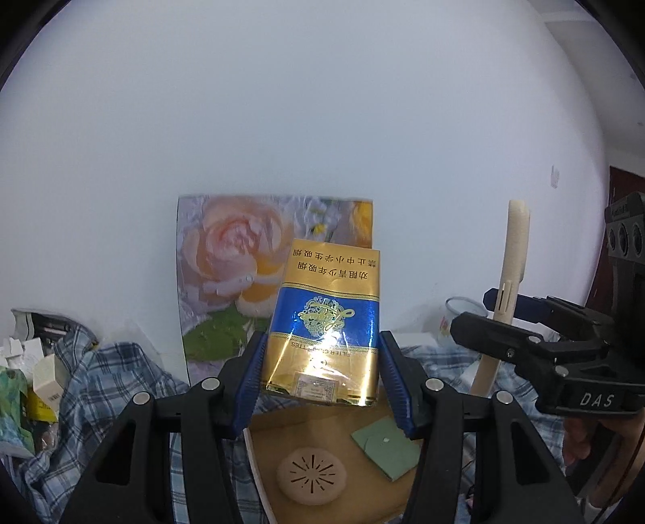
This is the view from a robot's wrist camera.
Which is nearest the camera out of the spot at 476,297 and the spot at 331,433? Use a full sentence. Of the spot at 476,297 and the spot at 331,433, the shallower in depth is the spot at 331,433.
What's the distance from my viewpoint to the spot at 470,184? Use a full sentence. The distance between the lens and the spot at 470,184 is 0.503 m.
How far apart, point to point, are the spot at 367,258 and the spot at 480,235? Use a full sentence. The estimated distance from the spot at 480,235 to the spot at 367,258 is 0.597 m.
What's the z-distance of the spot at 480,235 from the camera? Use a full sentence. The camera depth at the spot at 480,235 is 0.566 m.
